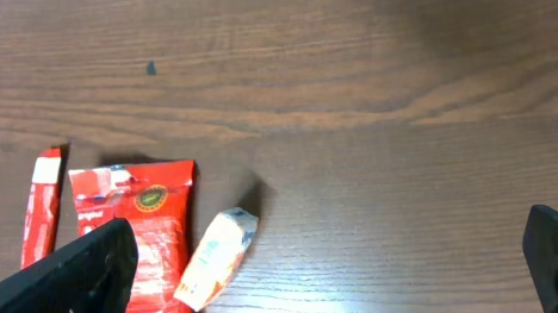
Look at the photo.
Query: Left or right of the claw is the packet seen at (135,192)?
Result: left
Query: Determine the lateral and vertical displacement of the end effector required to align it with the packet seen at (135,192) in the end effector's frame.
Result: left by 168 mm, down by 144 mm
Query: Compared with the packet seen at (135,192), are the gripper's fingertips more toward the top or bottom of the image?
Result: bottom
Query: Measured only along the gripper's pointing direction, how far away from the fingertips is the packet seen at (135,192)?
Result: 210 mm
